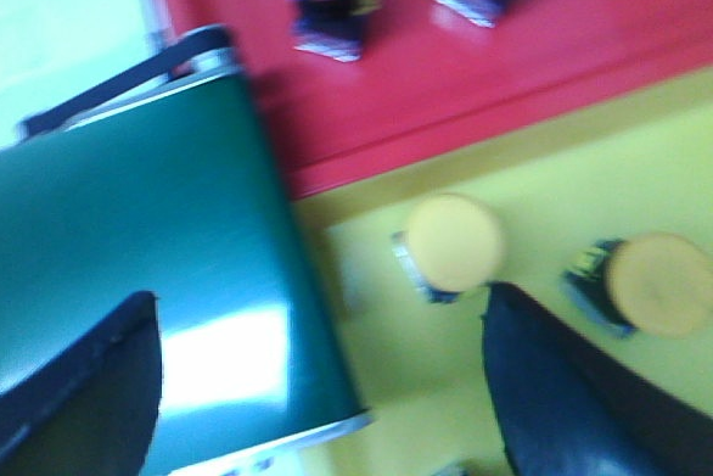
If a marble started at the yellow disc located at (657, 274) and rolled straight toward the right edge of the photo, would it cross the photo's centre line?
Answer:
no
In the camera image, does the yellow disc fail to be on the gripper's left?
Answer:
yes
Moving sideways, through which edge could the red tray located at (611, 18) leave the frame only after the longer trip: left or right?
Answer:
left
